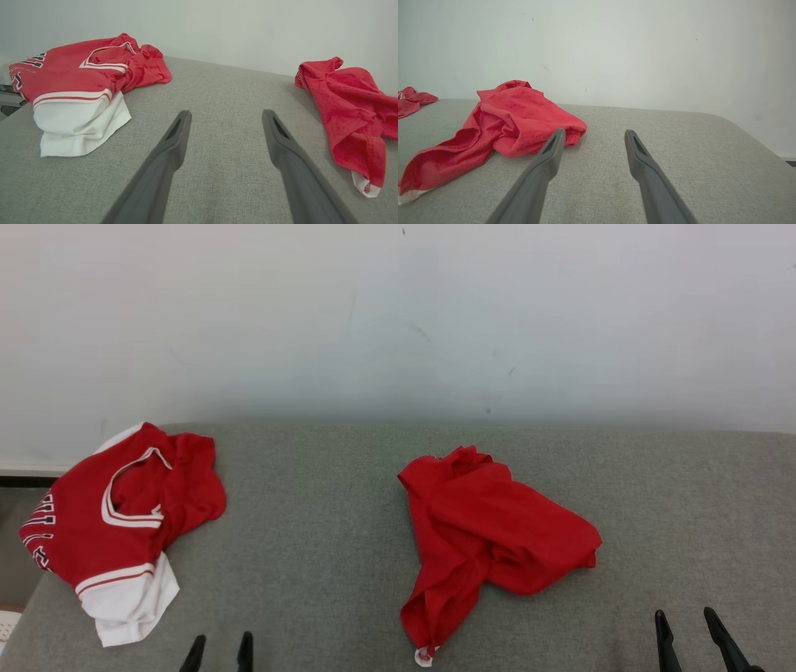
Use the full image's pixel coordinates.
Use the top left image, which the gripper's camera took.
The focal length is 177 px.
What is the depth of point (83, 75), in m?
0.25
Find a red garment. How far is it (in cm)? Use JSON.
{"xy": [352, 108], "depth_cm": 25.7}
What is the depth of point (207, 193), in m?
0.18
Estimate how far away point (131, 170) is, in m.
0.19
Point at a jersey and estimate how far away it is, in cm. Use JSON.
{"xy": [73, 75], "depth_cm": 24.5}
